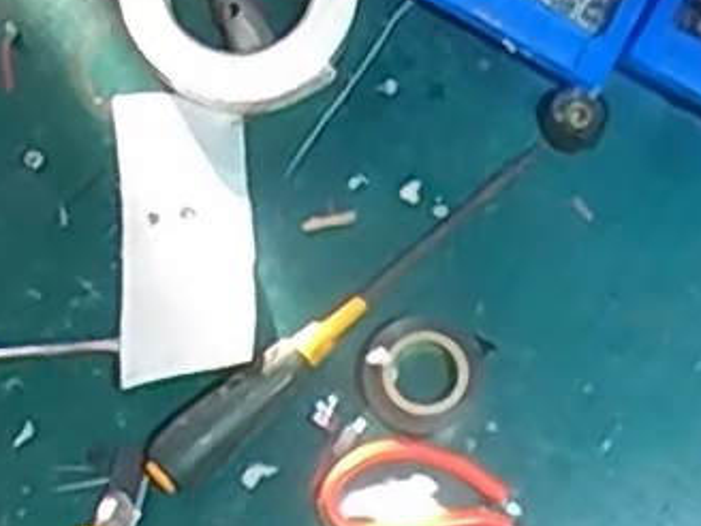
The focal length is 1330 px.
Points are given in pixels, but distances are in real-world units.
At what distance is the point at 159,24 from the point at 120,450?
0.745ft

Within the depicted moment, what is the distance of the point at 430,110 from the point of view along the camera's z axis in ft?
2.367

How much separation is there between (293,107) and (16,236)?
16.0 centimetres

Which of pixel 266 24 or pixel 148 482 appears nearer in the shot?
pixel 148 482

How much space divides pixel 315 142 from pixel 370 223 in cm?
5.6

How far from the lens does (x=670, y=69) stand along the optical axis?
682 mm

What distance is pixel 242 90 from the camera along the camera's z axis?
71.3 cm

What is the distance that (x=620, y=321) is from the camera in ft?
2.197

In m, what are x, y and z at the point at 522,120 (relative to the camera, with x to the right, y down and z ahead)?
(0.092, -0.075, 0.709)

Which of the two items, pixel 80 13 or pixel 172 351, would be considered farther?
pixel 80 13

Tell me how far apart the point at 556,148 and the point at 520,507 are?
0.190m

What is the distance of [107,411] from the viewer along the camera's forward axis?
0.660m

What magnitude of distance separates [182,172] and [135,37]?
75 mm

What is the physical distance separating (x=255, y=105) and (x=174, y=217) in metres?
0.074

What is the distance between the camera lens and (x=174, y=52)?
2.342 ft

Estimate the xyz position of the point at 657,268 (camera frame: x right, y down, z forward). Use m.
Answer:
(0.157, 0.003, 0.678)

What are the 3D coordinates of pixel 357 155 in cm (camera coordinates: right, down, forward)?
(0.4, -5.7, 70.9)

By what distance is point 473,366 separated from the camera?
663 millimetres

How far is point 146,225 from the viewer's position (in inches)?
27.49

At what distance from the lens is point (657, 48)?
679 millimetres

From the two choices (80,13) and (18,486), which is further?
(80,13)
